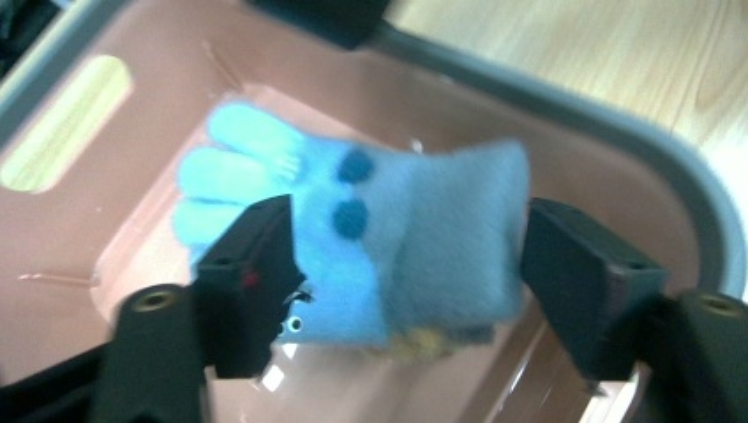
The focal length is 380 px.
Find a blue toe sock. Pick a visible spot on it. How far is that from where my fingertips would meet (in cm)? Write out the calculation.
Where the fingertips would meet: at (406, 237), depth ≈ 11.4 cm
Blue toe sock: at (380, 238), depth ≈ 12.8 cm
Ahead = object depth - fingertip depth = 12.8 - 11.4 = 1.4 cm
Right of the fingertips ≈ -0.8 cm
Down from the fingertips ≈ 0.2 cm
Straight-line distance = √(ahead² + right² + down²) = √(1.4² + (-0.8)² + 0.2²) = 1.6 cm
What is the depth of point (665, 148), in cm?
9.5
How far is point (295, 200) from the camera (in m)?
0.139
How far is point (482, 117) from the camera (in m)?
0.135
